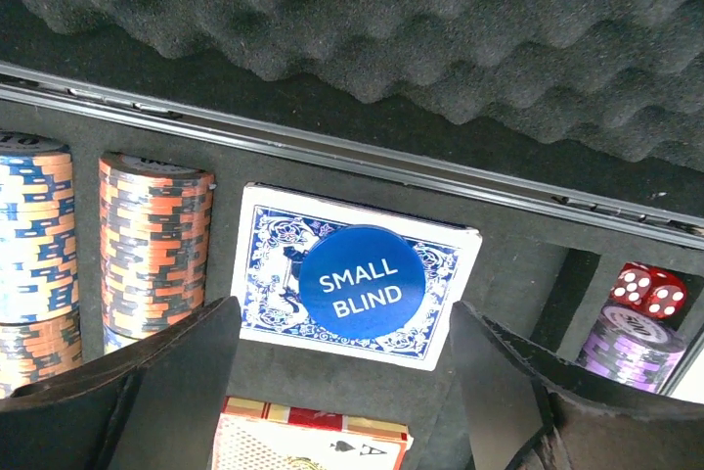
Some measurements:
Is the gripper going to be short of the dice at (632,288) even after moving 1 cm in the direction it points? Yes or no?
yes

left/right distance from the fingertips to the dice at (632,288)
Report lengths in centimeters.
12.4 right

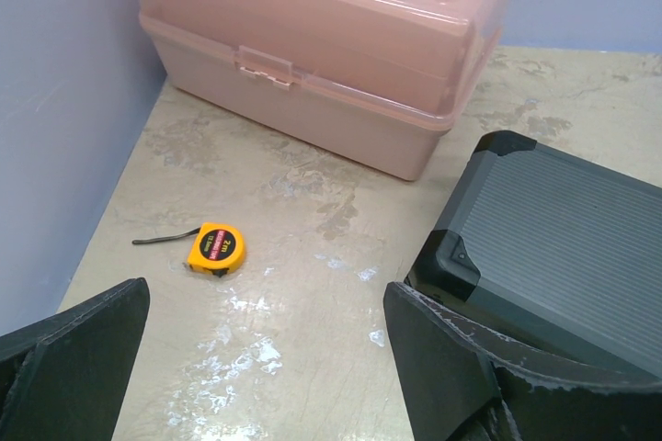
Is the gripper going to be short of the case lid at (390,54) even after moving 14 cm in the direction it points? Yes or no?
yes

left/right distance from the fingertips to the case lid at (390,54)
Report lengths in centimeters.
10.7 right

